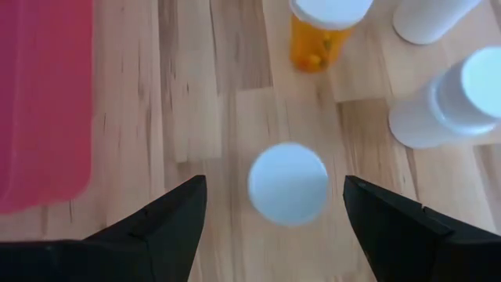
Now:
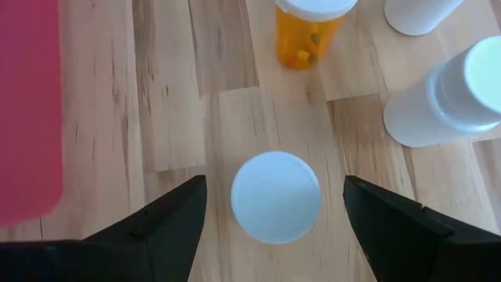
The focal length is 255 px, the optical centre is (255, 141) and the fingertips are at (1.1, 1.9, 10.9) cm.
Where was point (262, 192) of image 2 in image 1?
[278, 179]
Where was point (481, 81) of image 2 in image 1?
[477, 89]
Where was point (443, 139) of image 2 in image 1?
[443, 141]
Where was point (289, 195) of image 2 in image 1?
[301, 182]
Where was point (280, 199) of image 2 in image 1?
[294, 186]
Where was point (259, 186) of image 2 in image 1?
[275, 174]
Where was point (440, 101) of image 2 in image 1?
[441, 106]
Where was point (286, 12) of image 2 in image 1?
[301, 21]
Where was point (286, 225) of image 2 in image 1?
[298, 209]
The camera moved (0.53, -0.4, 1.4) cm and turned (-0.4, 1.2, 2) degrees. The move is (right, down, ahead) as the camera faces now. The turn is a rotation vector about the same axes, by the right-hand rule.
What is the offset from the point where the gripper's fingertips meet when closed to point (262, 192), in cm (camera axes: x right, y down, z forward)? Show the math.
In image 1: (278, 179)
Lens distortion: small
With the camera's turn undone = (278, 179) rotated by (0.4, -1.2, -2) degrees = (274, 176)
Disparity in y = 176 - 192 = -16 px
Pixels from centre = 176 - 141 = 35 px
Depth = (focal length * move down - pixels from centre * move ahead) / disparity = (255 * (-0.4) - 35 * 1.4) / (-16) = (-102 - 49) / (-16) = -151 / (-16) = 9.4 cm
Right of the camera = (x - centre x) * depth / focal length = (262 - 255) * 9.4 / 255 = 0.3 cm
Down from the camera = (y - centre y) * depth / focal length = (192 - 141) * 9.4 / 255 = 1.9 cm
From the fingertips = (right, down, depth) - fingertips = (0.3, 1.9, 9.4) - (1.1, 1.9, 10.9) = (-0.8, 0.0, -1.5) cm
Between the fingers? yes
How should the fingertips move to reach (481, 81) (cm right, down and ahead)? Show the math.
In image 1: (477, 89)
Lens distortion: small
With the camera's turn undone = (477, 89) rotated by (0.4, -1.2, -2) degrees = (466, 81)
Disparity in x = 466 - 481 = -15 px
Pixels from centre = 466 - 255 = 211 px
Depth = (focal length * move right - pixels from centre * move ahead) / disparity = (255 * 0.53 - 211 * 1.4) / (-15) = (135.15 - 295.4) / (-15) = -160.25 / (-15) = 10.7 cm
Right of the camera = (x - centre x) * depth / focal length = (481 - 255) * 10.7 / 255 = 9.5 cm
Down from the camera = (y - centre y) * depth / focal length = (81 - 141) * 10.7 / 255 = -2.5 cm
From the fingertips = (right, down, depth) - fingertips = (9.5, -2.5, 10.7) - (1.1, 1.9, 10.9) = (8.4, -4.4, -0.2) cm
Between the fingers? no
